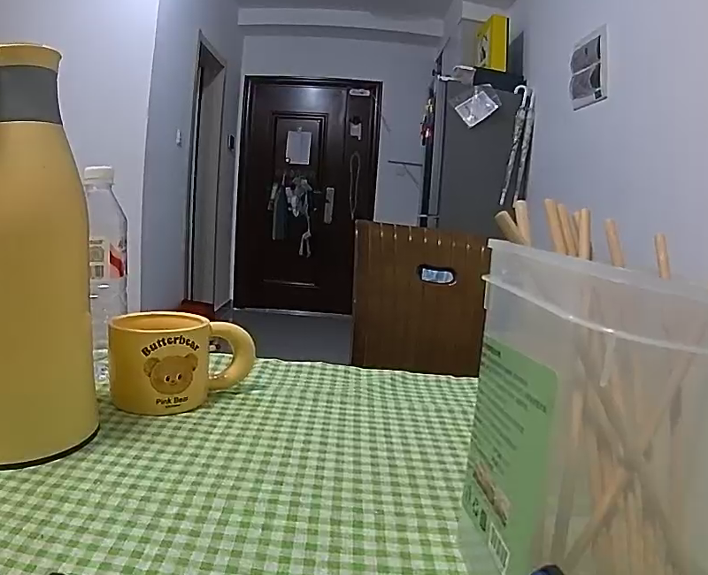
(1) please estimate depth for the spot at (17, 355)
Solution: 12.8 in.
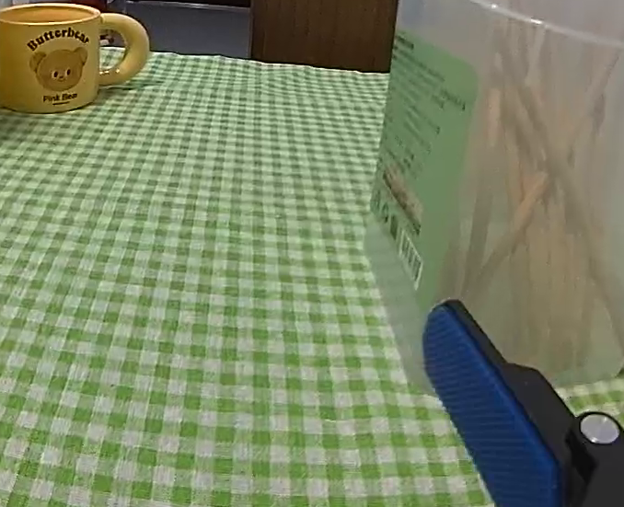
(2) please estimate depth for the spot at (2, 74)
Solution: 15.7 in.
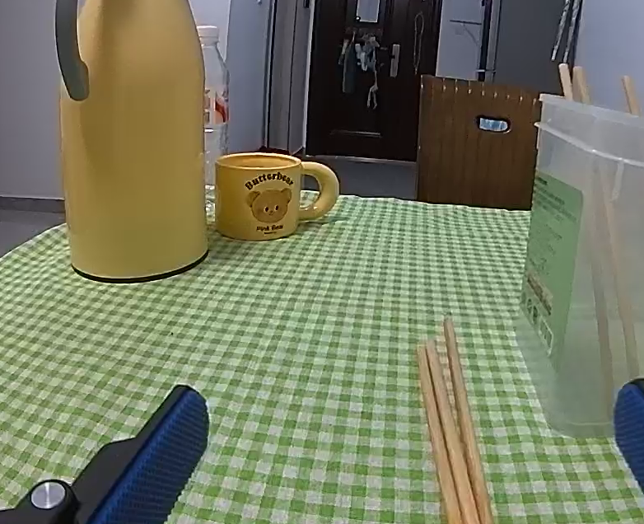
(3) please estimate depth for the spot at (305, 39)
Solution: 169.8 in.
